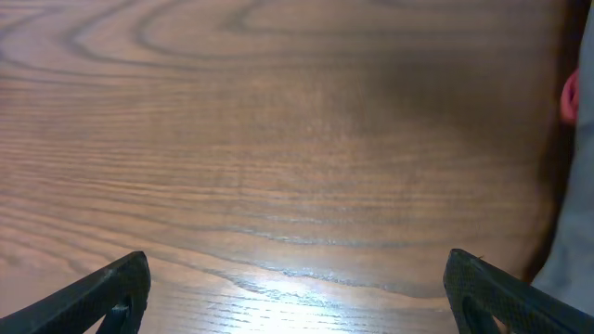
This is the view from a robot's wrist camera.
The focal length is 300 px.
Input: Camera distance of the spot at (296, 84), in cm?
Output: 26.0
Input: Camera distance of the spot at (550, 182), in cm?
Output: 20.8
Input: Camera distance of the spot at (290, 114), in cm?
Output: 25.9
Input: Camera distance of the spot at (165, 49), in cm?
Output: 29.7
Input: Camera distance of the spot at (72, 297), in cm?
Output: 6.6
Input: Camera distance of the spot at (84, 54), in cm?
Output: 32.1
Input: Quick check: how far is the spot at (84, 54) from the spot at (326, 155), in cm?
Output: 28.5
